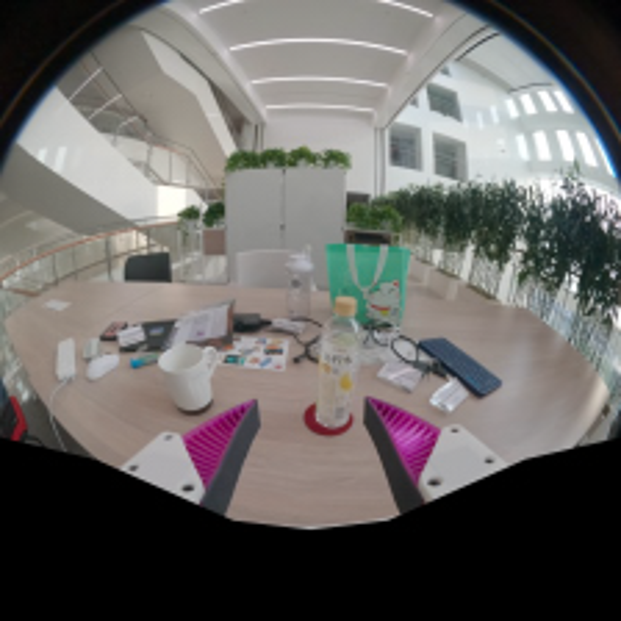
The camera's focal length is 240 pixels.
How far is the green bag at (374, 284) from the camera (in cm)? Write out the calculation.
Real span ≈ 23.7 cm
Edge pixels: (331, 284), (406, 284)
Span in pixels = 406 - 331 = 75 px
Depth = focal length · real span / span in pixels = 240 · 23.7 / 75 = 75.8 cm
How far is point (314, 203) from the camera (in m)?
2.871
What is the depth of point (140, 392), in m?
0.404
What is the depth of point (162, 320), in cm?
73.3
